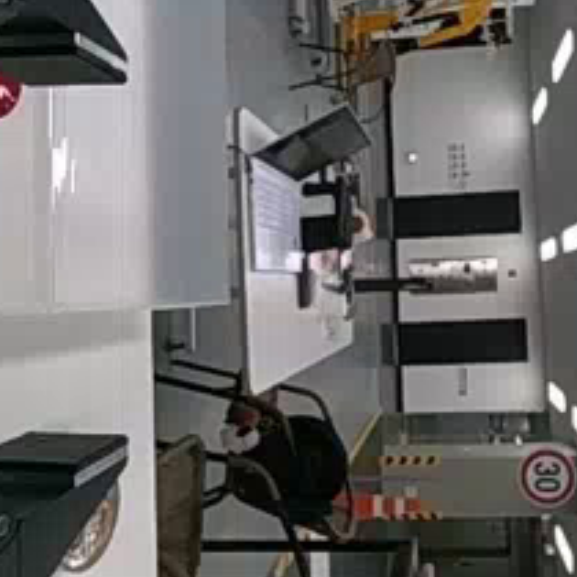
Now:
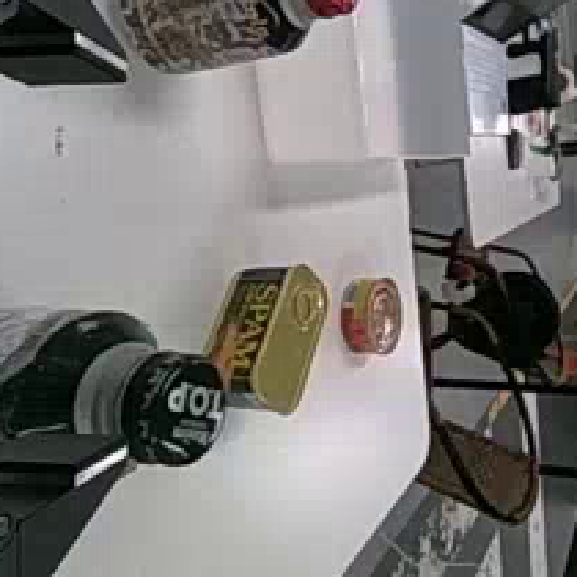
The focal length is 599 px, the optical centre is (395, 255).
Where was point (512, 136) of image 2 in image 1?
[303, 273]
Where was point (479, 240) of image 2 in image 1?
[264, 383]
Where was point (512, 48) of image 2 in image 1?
[307, 187]
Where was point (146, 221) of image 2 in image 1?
out of view
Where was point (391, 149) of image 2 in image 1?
[132, 291]
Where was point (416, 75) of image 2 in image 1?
[172, 208]
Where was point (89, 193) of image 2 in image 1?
out of view
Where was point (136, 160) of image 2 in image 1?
out of view
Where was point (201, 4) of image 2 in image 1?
out of view
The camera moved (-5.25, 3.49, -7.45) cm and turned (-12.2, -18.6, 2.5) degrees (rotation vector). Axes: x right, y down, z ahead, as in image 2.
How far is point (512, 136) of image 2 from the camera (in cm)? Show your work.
Same point in image 1: (303, 273)
Lens distortion: small
With the camera's turn undone = (303, 273) rotated by (12.2, 18.6, -2.5) degrees = (498, 143)
Shift in x = 498 - 512 = -14 px
Pixels from centre = 498 - 395 = 103 px
Depth = (focal length · move right - pixels from centre · move ahead) / shift = (599 · (-5.25) - 103 · (-7.45)) / (-14) = (-3144.75 - (-767.35)) / (-14) = -2377.4 / (-14) = 169.8 cm
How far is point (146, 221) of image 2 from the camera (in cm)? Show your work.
Same point in image 1: out of view, so can't triangulate
Estimated depth ≈ 34.9 cm
